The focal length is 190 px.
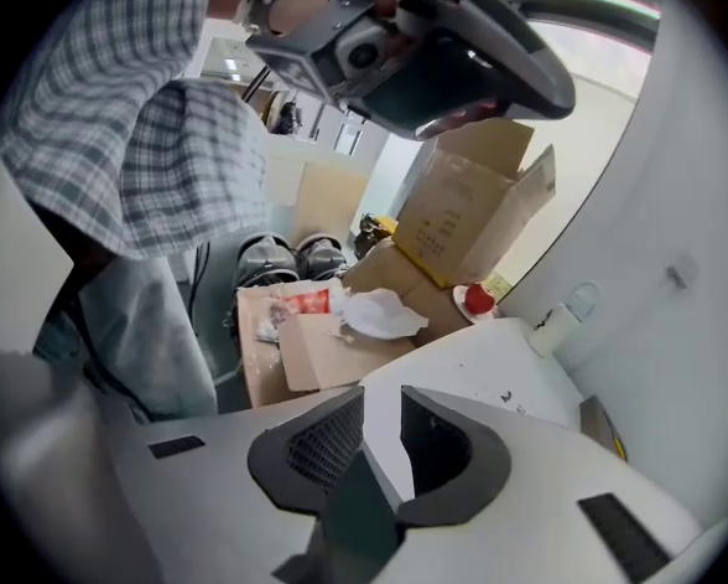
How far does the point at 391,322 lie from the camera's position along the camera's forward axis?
45.1cm

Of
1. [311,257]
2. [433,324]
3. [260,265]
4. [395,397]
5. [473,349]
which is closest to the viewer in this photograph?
[395,397]

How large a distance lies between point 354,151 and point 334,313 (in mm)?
944

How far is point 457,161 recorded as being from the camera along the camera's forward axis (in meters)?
0.382

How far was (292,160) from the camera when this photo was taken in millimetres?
774

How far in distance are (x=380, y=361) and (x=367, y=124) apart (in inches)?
45.24

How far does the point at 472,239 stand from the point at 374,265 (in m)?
0.318

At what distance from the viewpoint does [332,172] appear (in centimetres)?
91.5

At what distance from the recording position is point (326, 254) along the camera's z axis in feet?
3.199

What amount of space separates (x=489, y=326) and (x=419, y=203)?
0.379 meters

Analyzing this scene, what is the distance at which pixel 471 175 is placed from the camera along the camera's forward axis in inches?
14.32

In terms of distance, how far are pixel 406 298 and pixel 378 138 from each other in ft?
3.128

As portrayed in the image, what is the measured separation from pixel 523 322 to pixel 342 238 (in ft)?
3.690

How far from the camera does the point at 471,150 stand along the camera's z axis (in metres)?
0.346

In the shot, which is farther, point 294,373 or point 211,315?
point 211,315

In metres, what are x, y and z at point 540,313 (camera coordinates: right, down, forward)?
(0.570, 0.066, 0.460)

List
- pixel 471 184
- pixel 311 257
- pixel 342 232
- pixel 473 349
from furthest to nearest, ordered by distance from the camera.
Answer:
pixel 342 232, pixel 311 257, pixel 471 184, pixel 473 349

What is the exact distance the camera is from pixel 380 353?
379 millimetres

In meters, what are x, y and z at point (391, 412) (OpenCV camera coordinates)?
(0.024, 0.108, 0.149)

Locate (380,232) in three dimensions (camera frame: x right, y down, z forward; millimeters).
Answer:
(92, -333, 1018)

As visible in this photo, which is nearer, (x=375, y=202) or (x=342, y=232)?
(x=342, y=232)

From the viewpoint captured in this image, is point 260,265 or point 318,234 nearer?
point 260,265

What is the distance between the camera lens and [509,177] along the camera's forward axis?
29.8 centimetres
